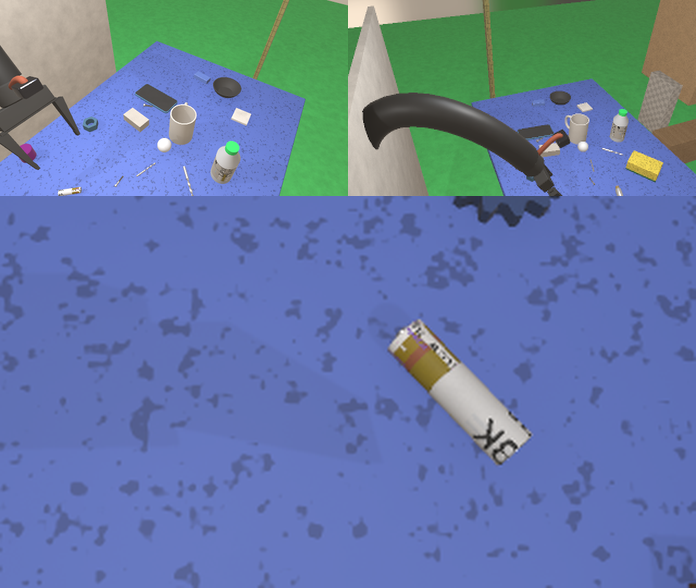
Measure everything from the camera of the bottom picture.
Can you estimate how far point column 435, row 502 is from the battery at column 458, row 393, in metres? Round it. A straight line from the battery at column 458, row 393 to point column 435, row 502 would be 0.03 m long.
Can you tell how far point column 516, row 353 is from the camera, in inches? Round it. Point column 516, row 353 has a depth from the camera of 11 in.
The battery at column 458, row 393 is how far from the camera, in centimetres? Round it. The depth of the battery at column 458, row 393 is 25 cm.
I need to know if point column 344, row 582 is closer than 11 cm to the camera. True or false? false
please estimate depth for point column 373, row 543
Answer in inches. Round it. The depth of point column 373, row 543 is 10 in.
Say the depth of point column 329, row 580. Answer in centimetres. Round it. Measured from the camera, point column 329, row 580 is 25 cm away.
